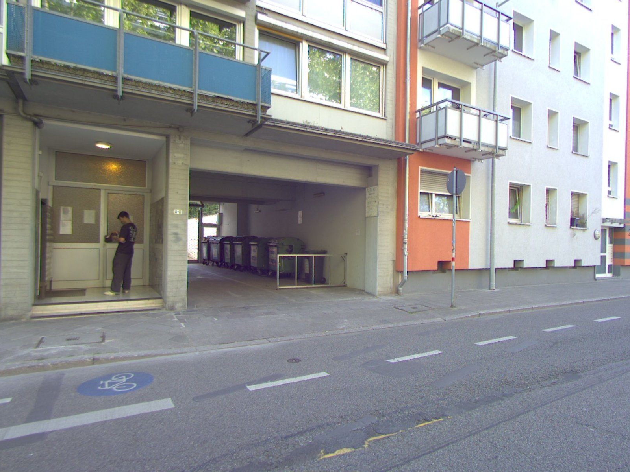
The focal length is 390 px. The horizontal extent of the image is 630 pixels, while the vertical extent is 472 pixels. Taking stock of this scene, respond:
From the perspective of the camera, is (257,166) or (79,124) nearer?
(79,124)

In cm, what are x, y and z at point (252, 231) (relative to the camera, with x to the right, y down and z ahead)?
(-297, -22, 1863)

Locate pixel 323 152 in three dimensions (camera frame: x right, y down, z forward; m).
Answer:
(0.20, -1.96, 9.49)

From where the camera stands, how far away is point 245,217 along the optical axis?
19537 mm

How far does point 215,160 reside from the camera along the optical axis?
870 cm

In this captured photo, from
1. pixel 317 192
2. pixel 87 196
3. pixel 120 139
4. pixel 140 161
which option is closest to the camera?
pixel 120 139

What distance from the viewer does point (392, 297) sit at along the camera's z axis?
9709 mm

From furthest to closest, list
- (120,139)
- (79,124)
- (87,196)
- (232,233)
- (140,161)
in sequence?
1. (232,233)
2. (140,161)
3. (87,196)
4. (120,139)
5. (79,124)

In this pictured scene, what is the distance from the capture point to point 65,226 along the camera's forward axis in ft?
29.4

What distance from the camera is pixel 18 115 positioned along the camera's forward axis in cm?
653

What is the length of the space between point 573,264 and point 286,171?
12630 mm

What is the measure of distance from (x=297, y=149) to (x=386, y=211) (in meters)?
3.00

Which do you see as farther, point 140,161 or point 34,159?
point 140,161

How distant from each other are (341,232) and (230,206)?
959cm

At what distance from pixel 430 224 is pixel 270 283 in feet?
16.2

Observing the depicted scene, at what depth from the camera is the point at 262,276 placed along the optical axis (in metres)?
13.4

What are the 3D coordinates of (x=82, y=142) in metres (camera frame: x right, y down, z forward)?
(-5.09, -1.98, 8.60)

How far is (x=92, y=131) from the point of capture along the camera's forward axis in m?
7.57

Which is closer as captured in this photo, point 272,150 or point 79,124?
point 79,124

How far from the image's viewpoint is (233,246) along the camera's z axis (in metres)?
17.0

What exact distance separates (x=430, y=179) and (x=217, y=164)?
20.5 feet

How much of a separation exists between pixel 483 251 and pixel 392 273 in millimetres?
3686

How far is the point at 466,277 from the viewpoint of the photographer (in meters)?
12.1
